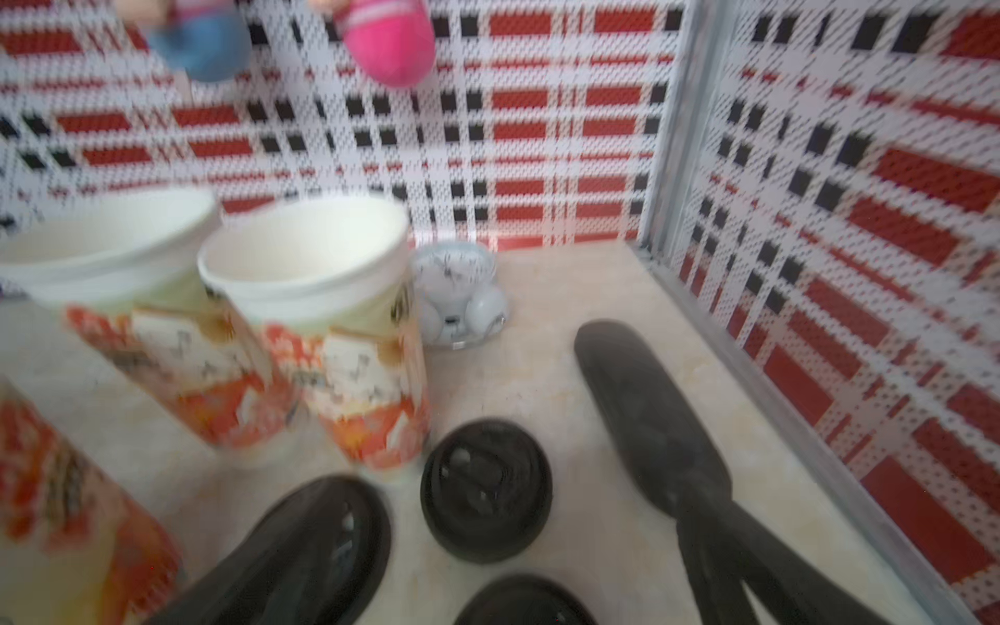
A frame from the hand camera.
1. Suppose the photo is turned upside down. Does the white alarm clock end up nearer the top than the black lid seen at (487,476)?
No.
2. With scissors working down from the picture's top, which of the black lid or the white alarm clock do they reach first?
The white alarm clock.
